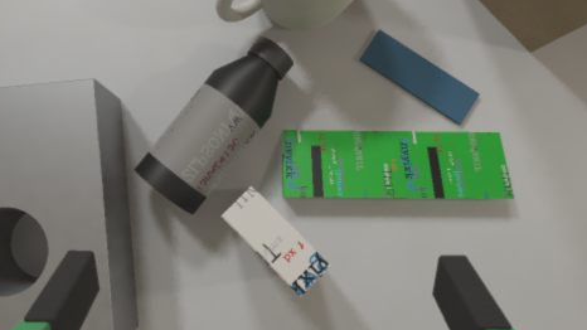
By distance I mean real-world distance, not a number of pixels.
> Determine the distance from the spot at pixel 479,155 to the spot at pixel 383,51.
101 millimeters.
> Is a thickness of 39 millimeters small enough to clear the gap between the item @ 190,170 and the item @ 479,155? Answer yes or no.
No.
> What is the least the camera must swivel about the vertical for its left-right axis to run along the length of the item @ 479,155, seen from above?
0°.
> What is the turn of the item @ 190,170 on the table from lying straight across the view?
52°.
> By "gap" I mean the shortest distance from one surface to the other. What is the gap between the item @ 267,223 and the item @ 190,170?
16 millimeters.
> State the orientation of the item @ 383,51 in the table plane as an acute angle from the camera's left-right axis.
33°.
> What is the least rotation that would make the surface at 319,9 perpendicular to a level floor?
4°.
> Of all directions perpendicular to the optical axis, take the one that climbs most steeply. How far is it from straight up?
83°.
